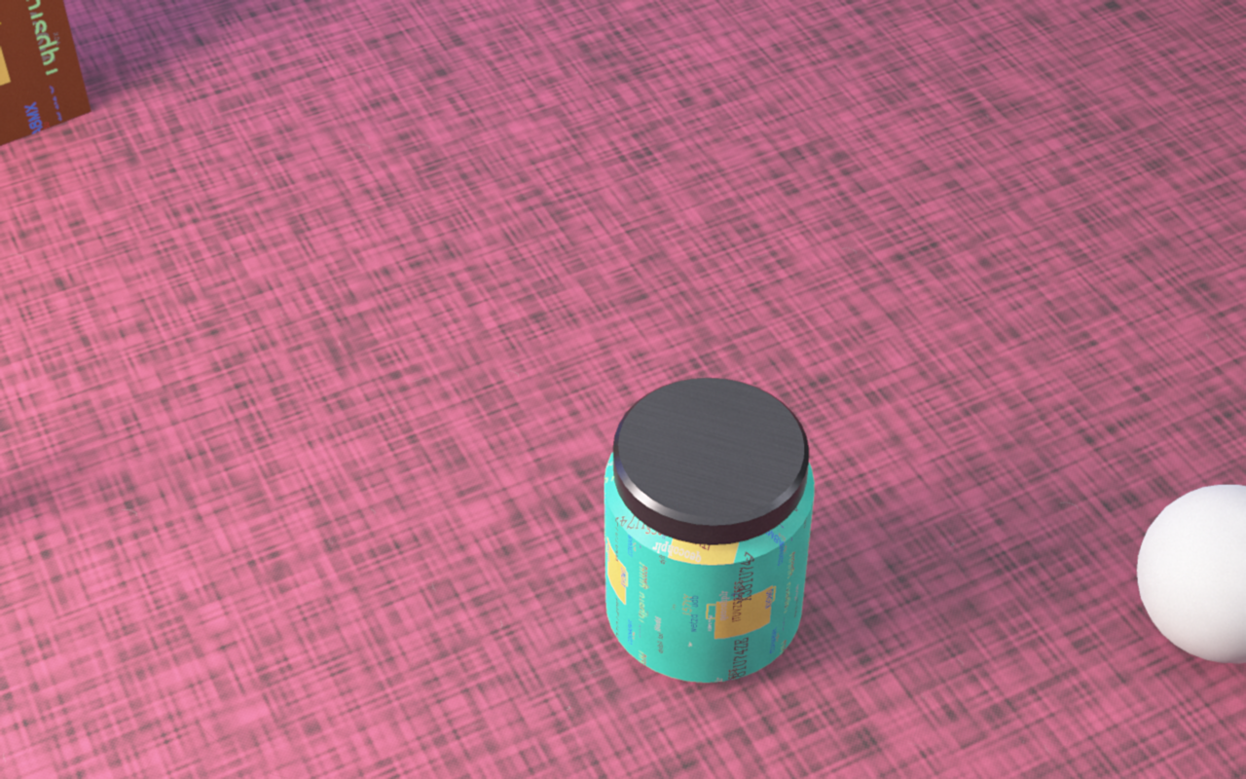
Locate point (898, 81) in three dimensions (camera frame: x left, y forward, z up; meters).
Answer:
(-0.139, 0.999, 0.155)

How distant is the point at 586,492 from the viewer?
81.4 cm

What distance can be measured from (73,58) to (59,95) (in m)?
0.02

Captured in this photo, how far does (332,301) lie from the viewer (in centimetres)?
89.1

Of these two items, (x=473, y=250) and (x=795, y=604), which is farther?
(x=473, y=250)

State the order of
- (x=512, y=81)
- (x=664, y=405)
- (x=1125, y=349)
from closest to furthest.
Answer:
1. (x=664, y=405)
2. (x=1125, y=349)
3. (x=512, y=81)

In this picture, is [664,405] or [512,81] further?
[512,81]

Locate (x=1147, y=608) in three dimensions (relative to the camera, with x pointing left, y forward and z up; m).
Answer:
(-0.197, 0.743, -0.082)

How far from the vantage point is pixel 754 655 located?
738 mm

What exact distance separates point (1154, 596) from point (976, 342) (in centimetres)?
17.6

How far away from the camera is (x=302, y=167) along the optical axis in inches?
37.55

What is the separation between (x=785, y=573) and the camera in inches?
28.05

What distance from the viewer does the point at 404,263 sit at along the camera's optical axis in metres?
0.91

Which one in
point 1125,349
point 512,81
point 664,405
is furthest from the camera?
point 512,81

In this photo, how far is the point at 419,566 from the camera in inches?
31.03

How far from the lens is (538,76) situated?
3.287 feet

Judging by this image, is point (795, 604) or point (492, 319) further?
point (492, 319)

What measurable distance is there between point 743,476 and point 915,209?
284mm

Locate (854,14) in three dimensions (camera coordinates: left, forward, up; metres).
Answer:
(-0.121, 1.037, 0.197)

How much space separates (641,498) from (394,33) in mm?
425

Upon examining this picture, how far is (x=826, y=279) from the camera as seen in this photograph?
2.953ft

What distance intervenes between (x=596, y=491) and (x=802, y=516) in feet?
0.44

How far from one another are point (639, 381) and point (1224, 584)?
265 millimetres
